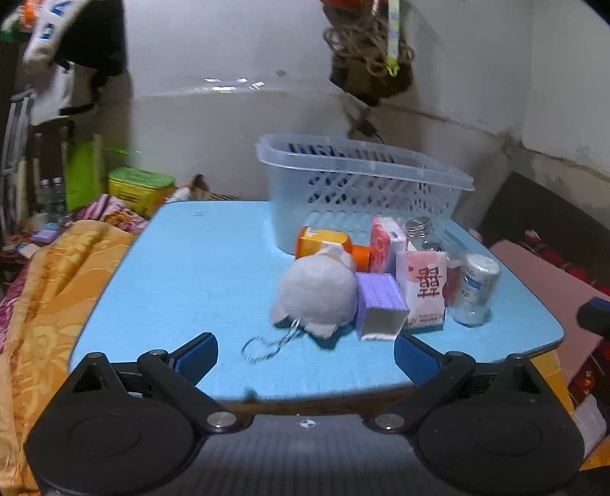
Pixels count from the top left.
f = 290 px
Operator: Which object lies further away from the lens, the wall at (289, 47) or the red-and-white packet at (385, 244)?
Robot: wall
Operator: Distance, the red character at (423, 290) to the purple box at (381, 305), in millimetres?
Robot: 47
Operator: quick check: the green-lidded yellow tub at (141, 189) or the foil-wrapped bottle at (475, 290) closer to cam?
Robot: foil-wrapped bottle
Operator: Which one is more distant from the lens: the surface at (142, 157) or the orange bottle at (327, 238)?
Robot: surface at (142, 157)
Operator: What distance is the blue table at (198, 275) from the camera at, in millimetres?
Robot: 287
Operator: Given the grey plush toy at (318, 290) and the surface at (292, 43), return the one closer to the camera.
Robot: grey plush toy at (318, 290)
